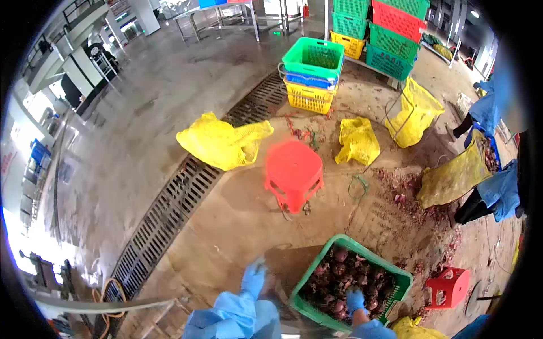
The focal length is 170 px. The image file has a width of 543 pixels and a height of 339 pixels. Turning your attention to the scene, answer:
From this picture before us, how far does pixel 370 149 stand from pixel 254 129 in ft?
2.628

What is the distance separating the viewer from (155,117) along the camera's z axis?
160.7cm

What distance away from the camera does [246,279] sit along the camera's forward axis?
46.1cm

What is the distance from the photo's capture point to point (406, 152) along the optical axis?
1.022 m

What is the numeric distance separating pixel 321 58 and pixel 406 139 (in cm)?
100.3

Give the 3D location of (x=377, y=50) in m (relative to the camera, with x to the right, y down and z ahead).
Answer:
(1.087, -1.169, 1.123)

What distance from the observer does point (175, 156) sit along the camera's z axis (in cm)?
137.9

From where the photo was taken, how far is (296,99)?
1300mm

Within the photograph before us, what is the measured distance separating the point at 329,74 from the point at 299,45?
1.853 ft

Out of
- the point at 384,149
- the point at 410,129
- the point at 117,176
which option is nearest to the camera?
the point at 410,129

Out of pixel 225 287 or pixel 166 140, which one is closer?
pixel 225 287

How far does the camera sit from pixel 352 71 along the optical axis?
1559mm

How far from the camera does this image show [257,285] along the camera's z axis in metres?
0.446

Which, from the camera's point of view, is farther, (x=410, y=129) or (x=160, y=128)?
(x=160, y=128)

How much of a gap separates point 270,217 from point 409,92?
1.100 m

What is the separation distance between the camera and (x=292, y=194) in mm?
941

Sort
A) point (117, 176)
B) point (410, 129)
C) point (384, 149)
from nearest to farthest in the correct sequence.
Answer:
point (410, 129)
point (384, 149)
point (117, 176)

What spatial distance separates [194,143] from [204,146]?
0.104 m

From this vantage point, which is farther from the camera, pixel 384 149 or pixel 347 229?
pixel 384 149

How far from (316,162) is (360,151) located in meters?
0.437

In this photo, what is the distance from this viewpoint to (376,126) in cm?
119.0

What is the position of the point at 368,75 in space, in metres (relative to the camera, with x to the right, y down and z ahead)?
(1.171, -1.089, 1.506)

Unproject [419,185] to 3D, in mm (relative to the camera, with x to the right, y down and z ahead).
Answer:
(1123, 104, 891)
